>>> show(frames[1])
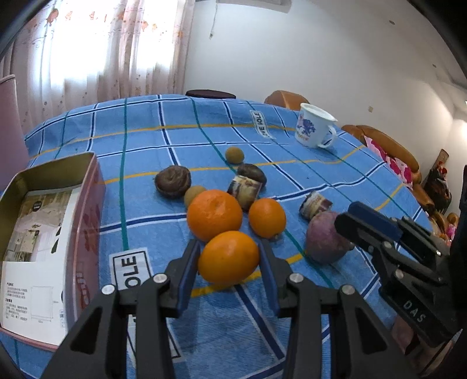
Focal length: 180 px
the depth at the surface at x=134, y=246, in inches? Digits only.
5.3
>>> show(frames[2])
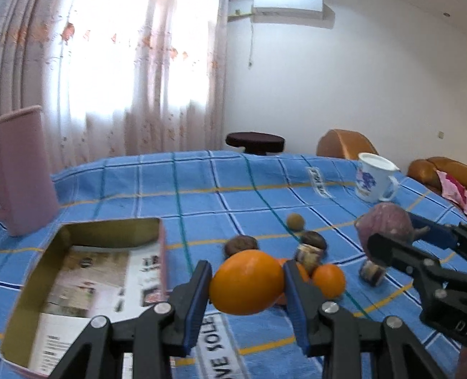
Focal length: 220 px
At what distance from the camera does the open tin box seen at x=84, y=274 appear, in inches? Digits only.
7.9
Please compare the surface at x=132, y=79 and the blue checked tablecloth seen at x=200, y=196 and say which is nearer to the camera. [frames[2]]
blue checked tablecloth seen at x=200, y=196
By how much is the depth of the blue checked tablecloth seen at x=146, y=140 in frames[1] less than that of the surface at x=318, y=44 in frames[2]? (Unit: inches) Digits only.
66.9
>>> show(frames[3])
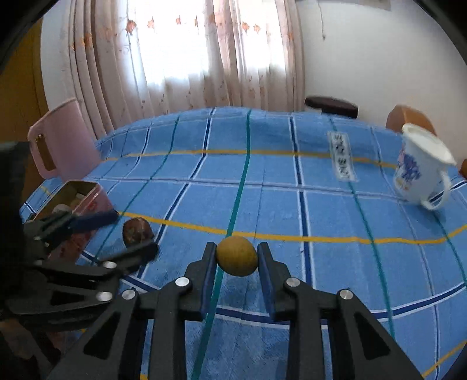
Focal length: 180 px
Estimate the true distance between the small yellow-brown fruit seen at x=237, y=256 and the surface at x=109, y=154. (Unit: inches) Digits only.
18.7
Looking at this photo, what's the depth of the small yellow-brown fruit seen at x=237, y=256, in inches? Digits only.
4.1
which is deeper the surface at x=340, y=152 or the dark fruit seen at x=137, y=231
surface at x=340, y=152
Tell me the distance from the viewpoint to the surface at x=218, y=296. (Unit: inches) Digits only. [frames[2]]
3.8
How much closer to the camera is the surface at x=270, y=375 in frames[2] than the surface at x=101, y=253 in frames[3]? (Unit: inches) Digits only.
1.8
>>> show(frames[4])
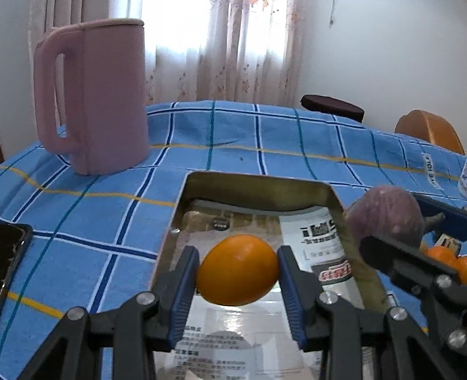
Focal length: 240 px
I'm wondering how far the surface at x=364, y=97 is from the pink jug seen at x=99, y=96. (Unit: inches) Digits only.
99.8
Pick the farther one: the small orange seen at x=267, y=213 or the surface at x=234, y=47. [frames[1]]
surface at x=234, y=47
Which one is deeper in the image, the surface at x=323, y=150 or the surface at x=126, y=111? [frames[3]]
surface at x=126, y=111
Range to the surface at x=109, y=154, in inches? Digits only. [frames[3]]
15.3
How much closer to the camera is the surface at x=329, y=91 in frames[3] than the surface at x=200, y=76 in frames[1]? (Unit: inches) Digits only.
11.8
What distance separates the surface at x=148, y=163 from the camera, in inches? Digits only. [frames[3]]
12.4
